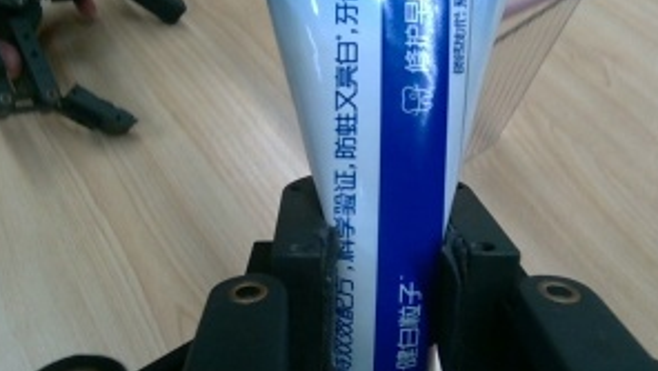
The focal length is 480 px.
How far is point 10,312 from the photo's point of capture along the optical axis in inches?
10.09

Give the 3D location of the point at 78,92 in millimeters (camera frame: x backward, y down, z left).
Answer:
(-272, -53, 141)

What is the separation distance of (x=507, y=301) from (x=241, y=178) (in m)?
0.229

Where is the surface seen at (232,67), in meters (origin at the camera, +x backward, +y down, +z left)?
(-0.324, -0.079, 0.065)

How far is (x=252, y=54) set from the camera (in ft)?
1.078

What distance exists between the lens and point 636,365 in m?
0.053

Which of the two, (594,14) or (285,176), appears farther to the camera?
(594,14)

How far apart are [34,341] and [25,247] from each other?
0.055m

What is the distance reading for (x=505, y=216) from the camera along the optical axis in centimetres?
26.3

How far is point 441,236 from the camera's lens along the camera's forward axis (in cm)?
7.6

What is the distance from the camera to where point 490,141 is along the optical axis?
275 millimetres

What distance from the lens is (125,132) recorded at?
301mm

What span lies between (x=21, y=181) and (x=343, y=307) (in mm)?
288

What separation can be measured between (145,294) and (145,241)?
0.101 ft

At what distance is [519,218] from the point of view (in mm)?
262

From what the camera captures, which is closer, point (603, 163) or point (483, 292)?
point (483, 292)

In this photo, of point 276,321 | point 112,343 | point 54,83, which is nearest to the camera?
point 276,321

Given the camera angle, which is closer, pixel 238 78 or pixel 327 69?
pixel 327 69

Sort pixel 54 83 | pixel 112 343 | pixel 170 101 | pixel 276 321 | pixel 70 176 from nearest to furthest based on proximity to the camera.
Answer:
pixel 276 321 → pixel 112 343 → pixel 54 83 → pixel 70 176 → pixel 170 101

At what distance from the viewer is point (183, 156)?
29.5 cm

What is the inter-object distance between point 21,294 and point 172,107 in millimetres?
138

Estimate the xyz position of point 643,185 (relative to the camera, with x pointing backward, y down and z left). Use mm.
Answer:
(-266, 0, -175)

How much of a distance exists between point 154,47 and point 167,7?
0.095ft
